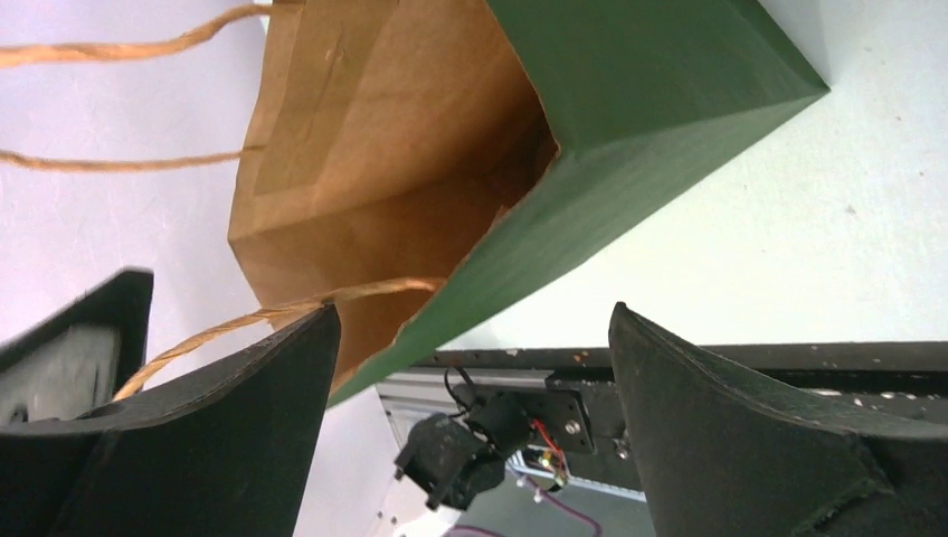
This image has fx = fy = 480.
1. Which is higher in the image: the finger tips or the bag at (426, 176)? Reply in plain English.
The bag at (426, 176) is higher in the image.
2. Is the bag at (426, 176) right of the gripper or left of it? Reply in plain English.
Left for the bag at (426, 176).
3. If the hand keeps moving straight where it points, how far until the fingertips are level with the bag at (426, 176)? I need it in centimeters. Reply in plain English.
Approximately 18.5 cm.
